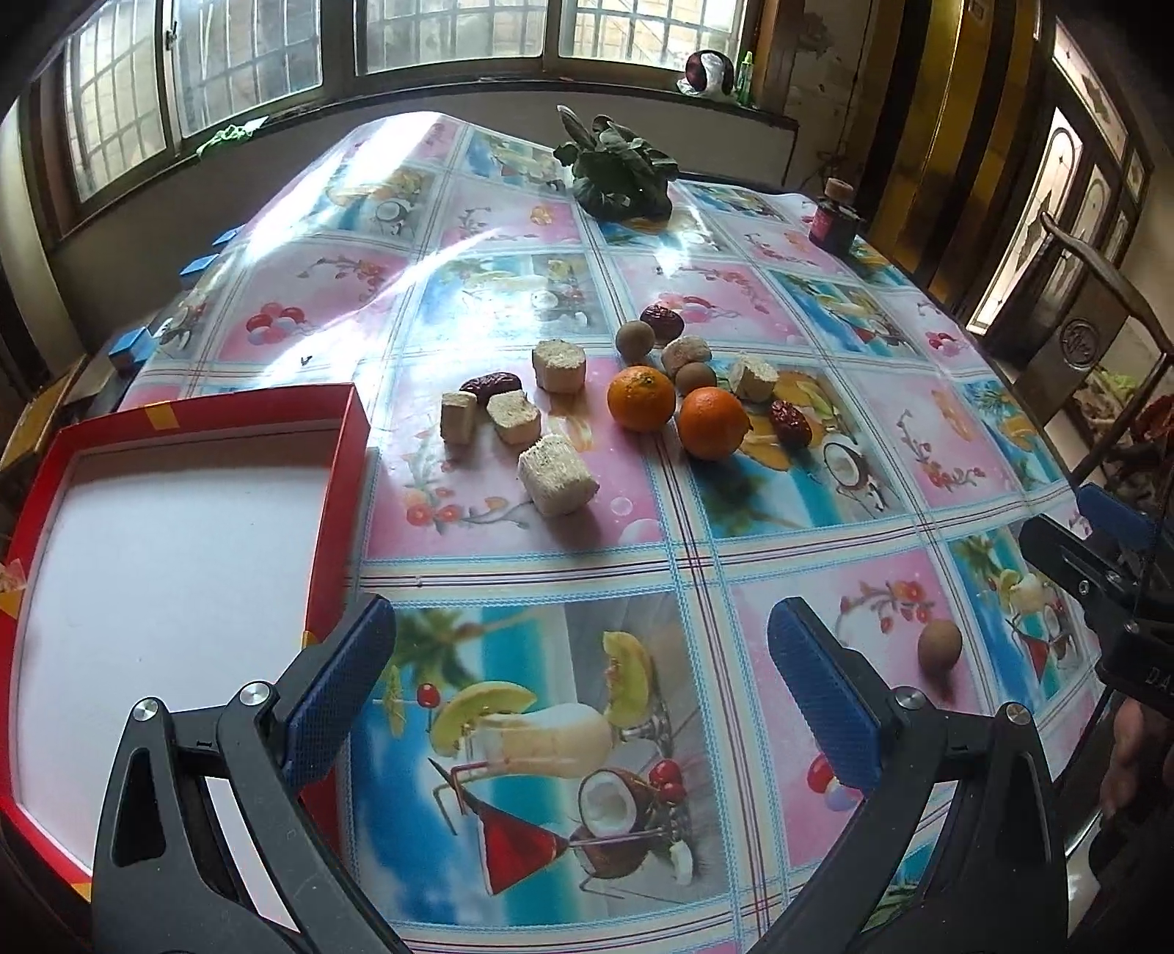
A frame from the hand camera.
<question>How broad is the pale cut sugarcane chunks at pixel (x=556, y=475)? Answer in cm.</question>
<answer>About 2.6 cm.</answer>
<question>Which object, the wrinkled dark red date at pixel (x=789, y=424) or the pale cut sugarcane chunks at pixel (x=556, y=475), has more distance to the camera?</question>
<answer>The wrinkled dark red date.</answer>
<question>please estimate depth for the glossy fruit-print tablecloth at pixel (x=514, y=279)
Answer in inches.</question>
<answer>About 12.3 in.</answer>
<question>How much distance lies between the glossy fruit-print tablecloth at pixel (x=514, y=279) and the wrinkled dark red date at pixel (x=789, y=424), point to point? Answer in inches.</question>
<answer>About 8.7 in.</answer>
